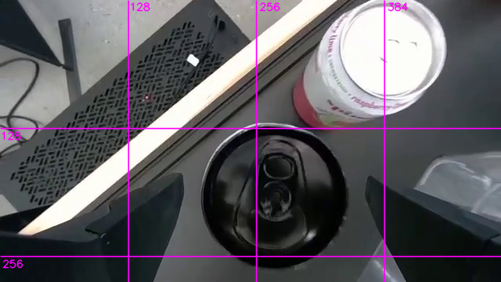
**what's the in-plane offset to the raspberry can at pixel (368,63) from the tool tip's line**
50 millimetres right, 50 millimetres up.

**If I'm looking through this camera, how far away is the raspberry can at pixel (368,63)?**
131 millimetres.

